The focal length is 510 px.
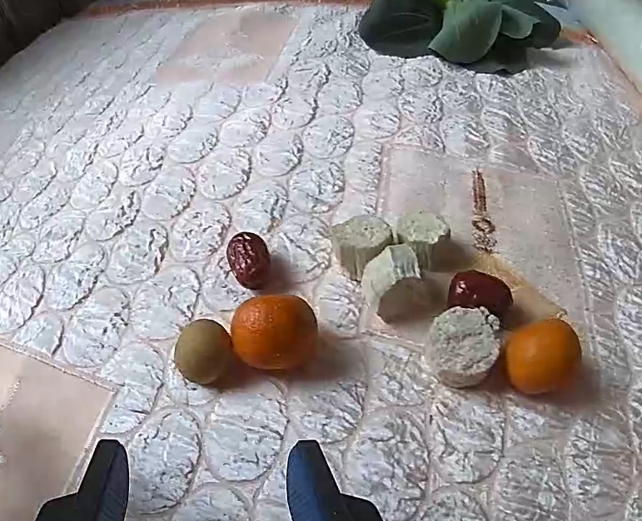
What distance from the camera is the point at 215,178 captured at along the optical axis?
0.932 ft

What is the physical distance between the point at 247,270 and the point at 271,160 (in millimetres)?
96

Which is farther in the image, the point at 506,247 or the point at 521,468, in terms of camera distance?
the point at 506,247

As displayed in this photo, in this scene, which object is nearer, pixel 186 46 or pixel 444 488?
pixel 444 488

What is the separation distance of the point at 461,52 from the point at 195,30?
24.2 cm

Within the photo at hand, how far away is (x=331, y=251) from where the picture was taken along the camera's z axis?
0.243 m

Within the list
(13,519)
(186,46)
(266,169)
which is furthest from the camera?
(186,46)

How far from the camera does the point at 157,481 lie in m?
0.167

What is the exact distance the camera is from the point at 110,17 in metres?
0.510

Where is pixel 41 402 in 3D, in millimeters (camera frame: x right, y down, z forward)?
(-118, 60, 188)

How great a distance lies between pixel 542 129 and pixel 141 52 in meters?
0.342

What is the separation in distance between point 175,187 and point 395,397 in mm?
170

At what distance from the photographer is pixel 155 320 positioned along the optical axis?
0.718 feet

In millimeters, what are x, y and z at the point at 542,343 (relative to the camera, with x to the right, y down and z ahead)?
(82, 27, 173)

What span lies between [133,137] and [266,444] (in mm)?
231

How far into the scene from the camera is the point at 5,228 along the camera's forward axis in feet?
0.875

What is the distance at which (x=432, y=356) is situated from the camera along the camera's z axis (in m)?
0.189

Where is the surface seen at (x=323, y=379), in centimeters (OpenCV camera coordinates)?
(0.2, 4.6, 19.5)

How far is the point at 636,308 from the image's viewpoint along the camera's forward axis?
21.1cm

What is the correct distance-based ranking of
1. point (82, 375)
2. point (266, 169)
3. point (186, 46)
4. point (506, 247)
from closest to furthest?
1. point (82, 375)
2. point (506, 247)
3. point (266, 169)
4. point (186, 46)

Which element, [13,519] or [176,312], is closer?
[13,519]

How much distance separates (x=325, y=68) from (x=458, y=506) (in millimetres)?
301

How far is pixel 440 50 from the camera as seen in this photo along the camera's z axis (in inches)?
13.74
